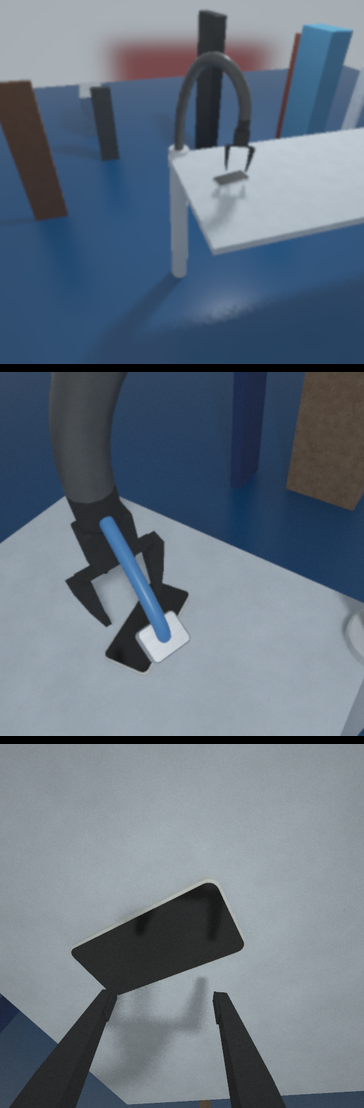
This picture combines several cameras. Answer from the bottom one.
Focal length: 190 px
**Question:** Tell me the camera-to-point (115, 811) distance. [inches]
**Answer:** Point (115, 811) sits about 4.7 in away.

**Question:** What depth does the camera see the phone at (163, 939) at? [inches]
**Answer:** Its depth is about 6.2 in.

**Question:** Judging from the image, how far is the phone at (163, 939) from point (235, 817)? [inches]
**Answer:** Best guess: 3.8 in.

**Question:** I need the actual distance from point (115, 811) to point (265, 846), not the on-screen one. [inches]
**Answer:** It's about 3.8 in.

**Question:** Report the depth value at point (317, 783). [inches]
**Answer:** Roughly 4.2 in.

